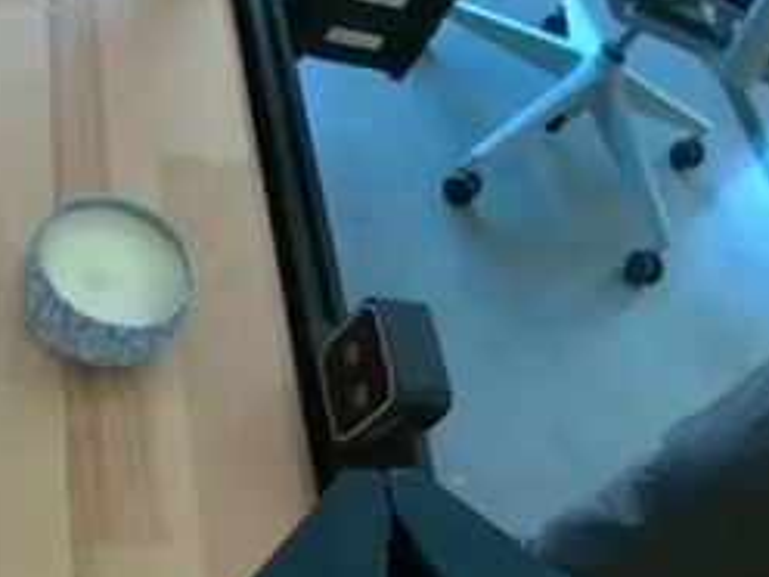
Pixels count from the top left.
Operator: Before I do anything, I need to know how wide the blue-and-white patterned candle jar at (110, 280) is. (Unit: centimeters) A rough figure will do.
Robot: About 6 centimeters.
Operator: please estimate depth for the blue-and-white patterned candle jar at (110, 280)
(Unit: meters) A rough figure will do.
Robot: Estimated at 0.36 meters.
